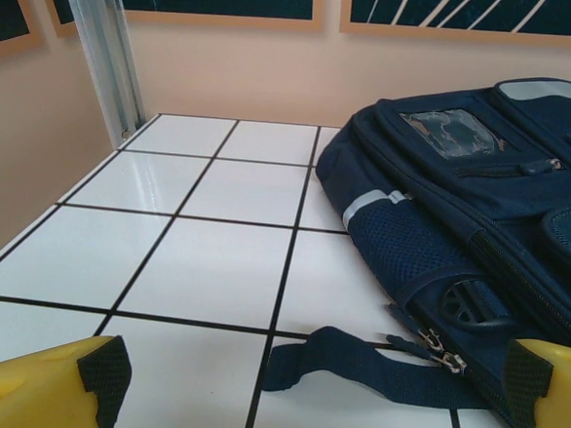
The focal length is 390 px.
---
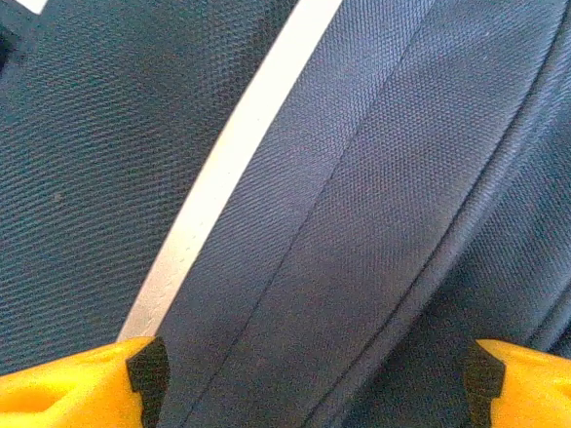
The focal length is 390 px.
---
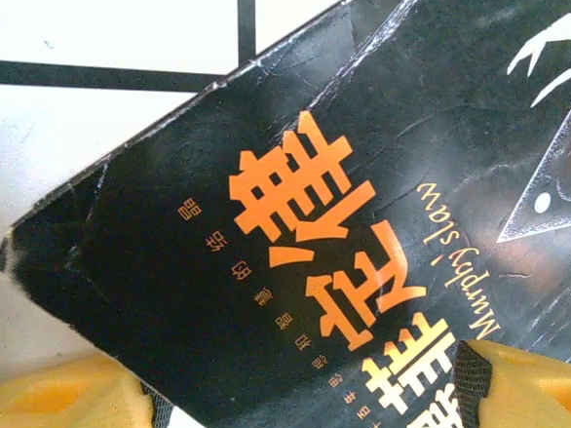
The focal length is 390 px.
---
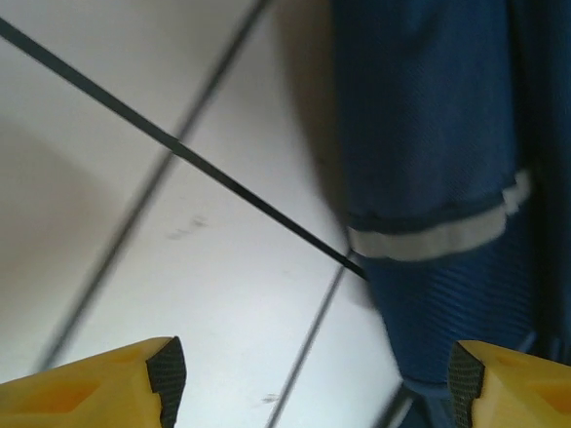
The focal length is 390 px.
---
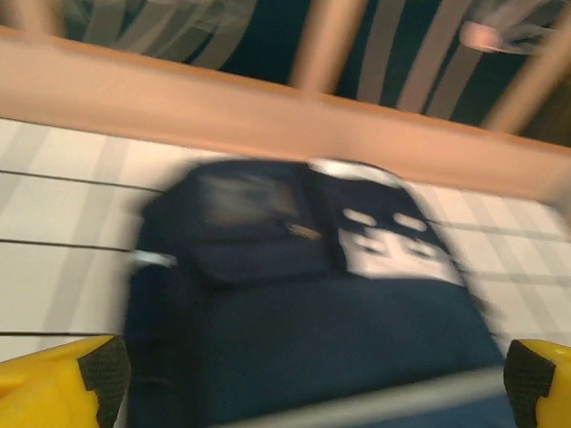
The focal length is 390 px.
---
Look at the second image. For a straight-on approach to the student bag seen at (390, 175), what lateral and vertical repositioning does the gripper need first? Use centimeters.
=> 1.9 to the right / 3.9 up
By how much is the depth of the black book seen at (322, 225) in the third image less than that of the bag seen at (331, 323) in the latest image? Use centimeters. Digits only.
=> 20.2
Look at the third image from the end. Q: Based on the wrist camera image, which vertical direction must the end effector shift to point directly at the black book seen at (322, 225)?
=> up
